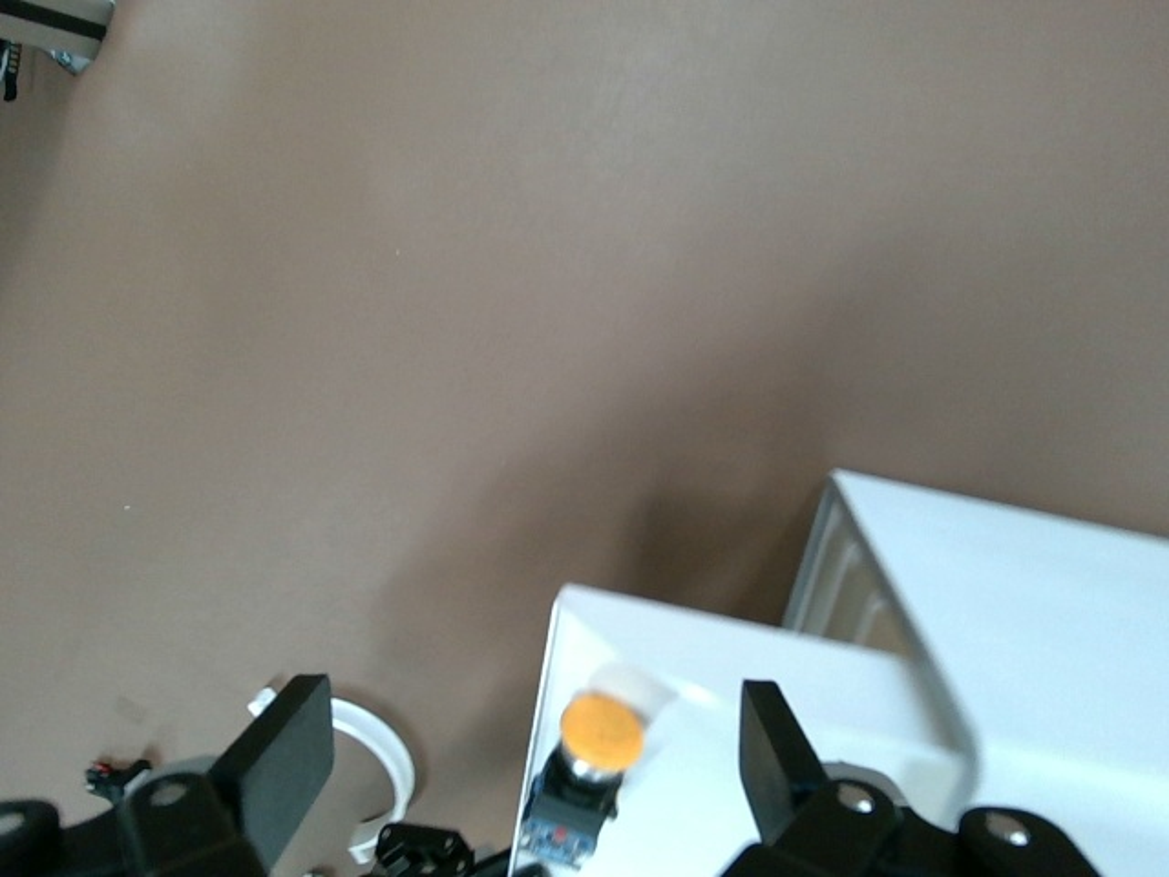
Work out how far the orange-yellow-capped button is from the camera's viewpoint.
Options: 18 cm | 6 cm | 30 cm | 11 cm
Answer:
30 cm
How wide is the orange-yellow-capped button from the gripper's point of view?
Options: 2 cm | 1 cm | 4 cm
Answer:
4 cm
